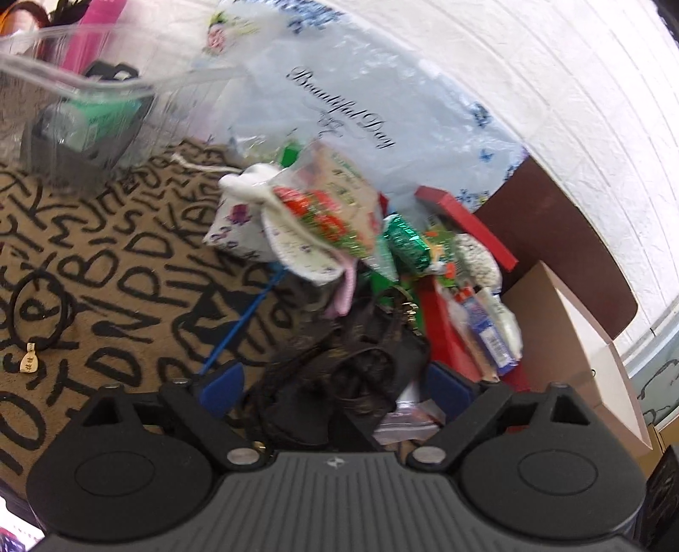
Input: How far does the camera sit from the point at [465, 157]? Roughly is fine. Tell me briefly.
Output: 0.38 m.
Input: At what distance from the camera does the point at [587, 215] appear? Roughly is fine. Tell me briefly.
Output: About 0.42 m.
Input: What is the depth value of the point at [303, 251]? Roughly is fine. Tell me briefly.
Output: Around 0.20 m.
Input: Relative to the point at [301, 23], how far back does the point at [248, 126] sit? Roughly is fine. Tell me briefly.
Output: Looks like 0.09 m.
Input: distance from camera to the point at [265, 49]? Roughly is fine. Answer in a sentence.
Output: The camera is 0.33 m from the point at [265, 49].
